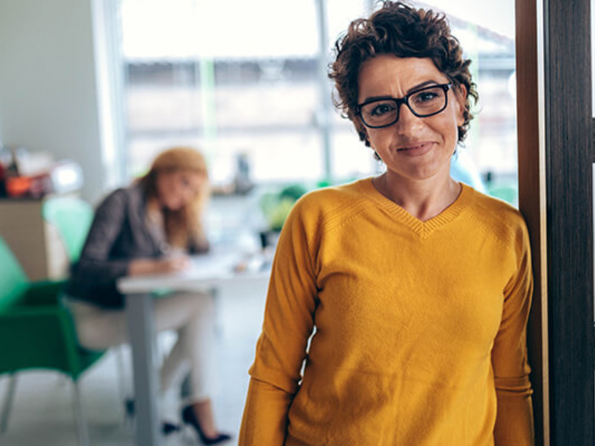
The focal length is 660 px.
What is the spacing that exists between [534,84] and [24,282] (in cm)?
250

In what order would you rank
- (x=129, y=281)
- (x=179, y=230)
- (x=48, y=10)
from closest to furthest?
(x=129, y=281)
(x=179, y=230)
(x=48, y=10)

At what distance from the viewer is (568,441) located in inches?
40.1

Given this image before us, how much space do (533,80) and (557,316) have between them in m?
0.36

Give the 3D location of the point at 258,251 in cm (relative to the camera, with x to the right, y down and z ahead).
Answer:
(-17, 13, 289)

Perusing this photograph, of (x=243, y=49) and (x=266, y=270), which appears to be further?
(x=243, y=49)

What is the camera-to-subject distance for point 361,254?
0.98 metres

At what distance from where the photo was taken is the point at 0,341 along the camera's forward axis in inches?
95.9

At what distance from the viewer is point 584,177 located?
0.98m

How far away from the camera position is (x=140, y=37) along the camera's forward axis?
17.8 feet

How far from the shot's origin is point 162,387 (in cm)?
285

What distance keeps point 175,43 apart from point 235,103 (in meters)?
0.69

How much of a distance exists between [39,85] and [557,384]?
15.9 ft

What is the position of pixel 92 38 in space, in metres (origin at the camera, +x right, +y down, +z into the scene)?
(-1.54, -1.39, 4.98)

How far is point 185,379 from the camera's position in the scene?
308 cm

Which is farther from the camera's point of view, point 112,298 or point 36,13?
point 36,13

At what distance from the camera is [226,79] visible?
18.2ft

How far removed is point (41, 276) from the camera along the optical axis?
14.0 ft

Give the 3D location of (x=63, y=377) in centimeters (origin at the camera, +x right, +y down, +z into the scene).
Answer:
(-124, 82, 351)

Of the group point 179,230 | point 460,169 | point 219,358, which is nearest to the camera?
point 460,169

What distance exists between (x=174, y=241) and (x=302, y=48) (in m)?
2.93

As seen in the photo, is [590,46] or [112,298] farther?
[112,298]

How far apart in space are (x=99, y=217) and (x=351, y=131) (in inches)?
69.1
